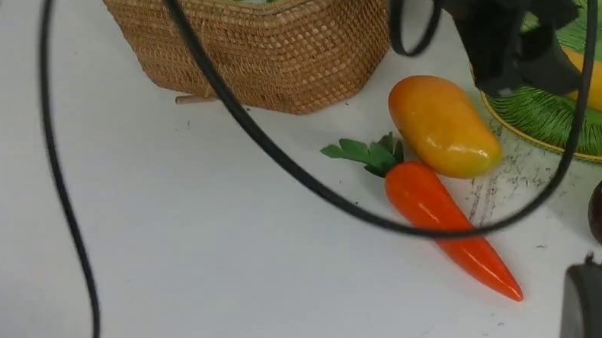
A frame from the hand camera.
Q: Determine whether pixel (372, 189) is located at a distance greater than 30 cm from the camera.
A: Yep
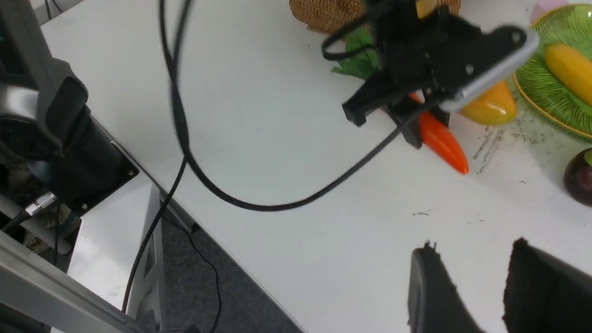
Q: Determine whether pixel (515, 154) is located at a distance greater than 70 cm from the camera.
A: Nope
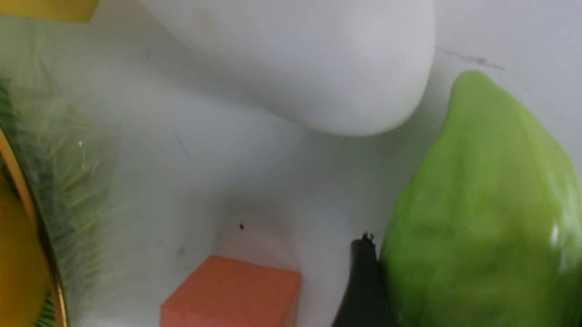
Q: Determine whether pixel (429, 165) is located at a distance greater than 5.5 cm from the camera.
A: Yep
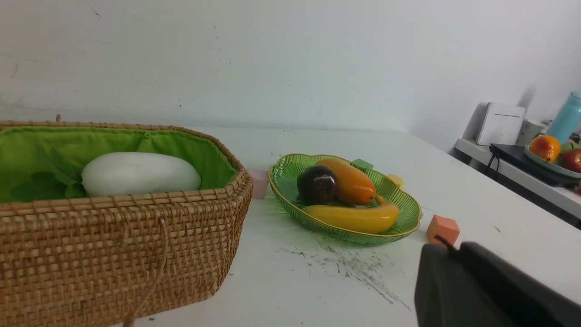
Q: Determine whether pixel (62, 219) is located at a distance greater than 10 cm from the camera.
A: Yep
